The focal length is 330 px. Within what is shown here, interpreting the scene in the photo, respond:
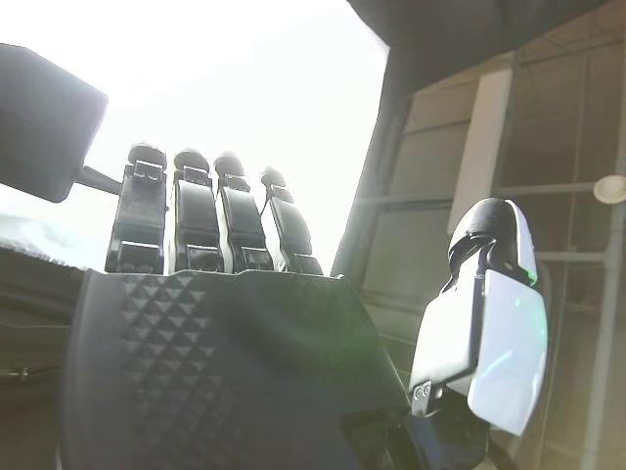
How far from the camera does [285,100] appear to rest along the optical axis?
2.210ft

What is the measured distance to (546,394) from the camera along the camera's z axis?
1.84 meters

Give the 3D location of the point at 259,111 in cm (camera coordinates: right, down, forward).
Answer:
(-12.6, -28.9, 63.9)

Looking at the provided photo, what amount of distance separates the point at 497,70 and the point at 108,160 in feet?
8.98

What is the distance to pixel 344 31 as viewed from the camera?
0.75 metres

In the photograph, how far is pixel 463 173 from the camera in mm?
2162

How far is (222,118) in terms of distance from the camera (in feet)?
1.94

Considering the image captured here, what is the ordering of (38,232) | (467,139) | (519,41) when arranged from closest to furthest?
1. (38,232)
2. (519,41)
3. (467,139)

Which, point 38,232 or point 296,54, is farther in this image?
point 296,54

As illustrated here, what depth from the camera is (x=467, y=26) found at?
0.97 meters

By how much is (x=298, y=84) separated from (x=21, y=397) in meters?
0.76

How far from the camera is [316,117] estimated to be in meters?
0.74

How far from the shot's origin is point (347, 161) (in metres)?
0.84

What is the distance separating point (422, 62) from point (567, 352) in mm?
1819

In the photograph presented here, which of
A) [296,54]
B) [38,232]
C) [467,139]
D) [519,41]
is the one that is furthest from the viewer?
[467,139]

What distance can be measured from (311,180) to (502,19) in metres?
0.80

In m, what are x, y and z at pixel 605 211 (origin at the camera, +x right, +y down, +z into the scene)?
(1.623, -0.266, 1.821)

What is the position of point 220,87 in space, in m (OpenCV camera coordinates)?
(-0.184, -0.304, 0.576)

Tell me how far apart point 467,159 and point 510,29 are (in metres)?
1.29

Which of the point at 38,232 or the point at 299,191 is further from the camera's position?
the point at 299,191

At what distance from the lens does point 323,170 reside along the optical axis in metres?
0.78

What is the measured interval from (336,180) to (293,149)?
0.495 feet

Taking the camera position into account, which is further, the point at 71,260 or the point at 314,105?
the point at 314,105
